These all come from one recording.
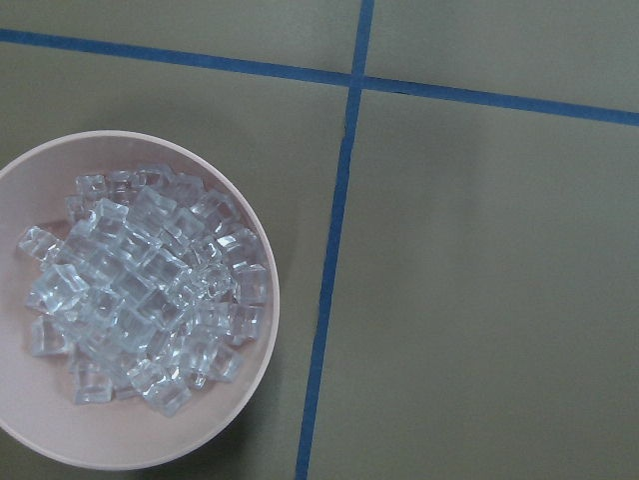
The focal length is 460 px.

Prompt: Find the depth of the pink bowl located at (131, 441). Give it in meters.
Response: 0.303

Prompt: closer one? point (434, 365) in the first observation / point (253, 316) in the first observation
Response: point (253, 316) in the first observation

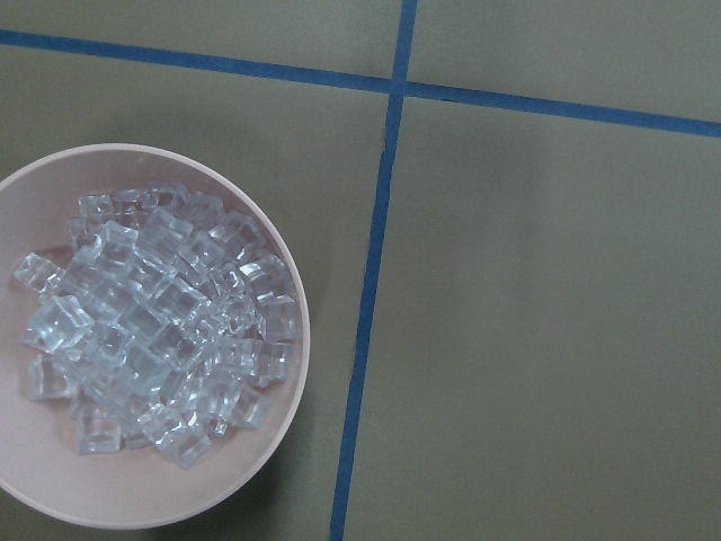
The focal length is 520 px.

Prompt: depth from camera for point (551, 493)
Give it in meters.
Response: 0.367

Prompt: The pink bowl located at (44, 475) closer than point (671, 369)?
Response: Yes

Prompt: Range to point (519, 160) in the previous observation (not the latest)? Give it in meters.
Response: 0.364

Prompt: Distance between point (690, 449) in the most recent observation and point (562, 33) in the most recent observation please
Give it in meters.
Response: 0.305

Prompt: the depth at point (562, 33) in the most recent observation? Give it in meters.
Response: 0.360

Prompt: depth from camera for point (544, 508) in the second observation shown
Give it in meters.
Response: 0.368

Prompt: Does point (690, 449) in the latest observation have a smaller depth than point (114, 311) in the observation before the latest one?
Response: No

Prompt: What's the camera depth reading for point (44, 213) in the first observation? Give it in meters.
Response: 0.320

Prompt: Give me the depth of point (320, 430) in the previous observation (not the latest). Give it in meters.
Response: 0.370

